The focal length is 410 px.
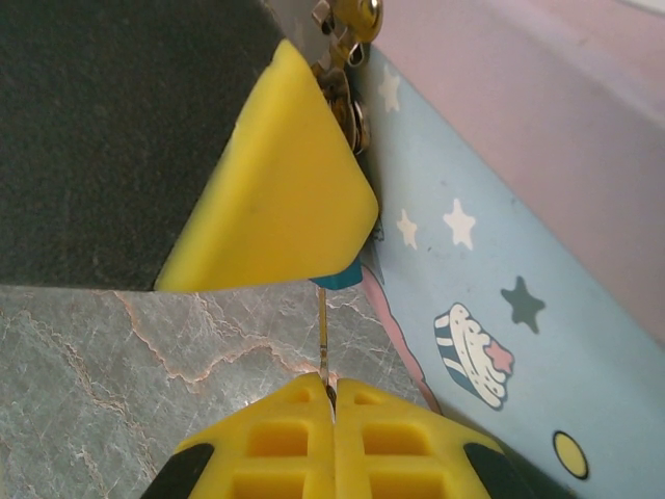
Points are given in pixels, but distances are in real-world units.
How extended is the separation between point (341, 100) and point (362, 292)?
0.110 meters

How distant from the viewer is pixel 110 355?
224 mm

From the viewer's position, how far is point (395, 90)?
2.56 inches

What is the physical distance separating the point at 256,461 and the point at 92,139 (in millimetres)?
49

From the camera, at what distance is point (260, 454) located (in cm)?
7.1

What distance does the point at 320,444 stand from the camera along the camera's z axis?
0.065 meters

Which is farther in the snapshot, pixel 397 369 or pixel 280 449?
pixel 397 369

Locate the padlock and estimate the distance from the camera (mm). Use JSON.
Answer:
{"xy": [340, 277], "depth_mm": 81}

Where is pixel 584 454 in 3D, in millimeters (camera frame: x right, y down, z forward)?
(30, 25, 49)

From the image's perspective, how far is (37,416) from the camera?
230 millimetres

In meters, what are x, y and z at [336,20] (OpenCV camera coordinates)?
(0.000, -0.039, 0.070)

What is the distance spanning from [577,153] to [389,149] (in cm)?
3.3

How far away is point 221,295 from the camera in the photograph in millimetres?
207

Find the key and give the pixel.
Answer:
(323, 333)

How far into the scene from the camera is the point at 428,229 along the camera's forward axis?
68mm

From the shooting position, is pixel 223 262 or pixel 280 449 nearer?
pixel 223 262

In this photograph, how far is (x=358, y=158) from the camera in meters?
0.081

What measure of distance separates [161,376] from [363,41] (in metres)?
0.192

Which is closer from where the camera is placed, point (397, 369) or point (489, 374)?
point (489, 374)
